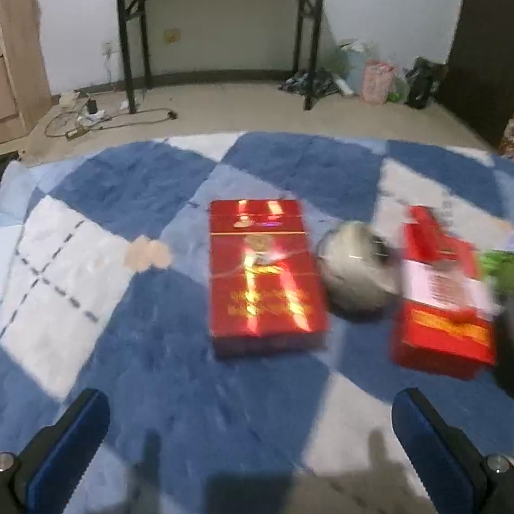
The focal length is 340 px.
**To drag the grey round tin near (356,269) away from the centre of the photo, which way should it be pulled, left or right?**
right

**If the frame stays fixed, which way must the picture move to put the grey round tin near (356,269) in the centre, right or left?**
left

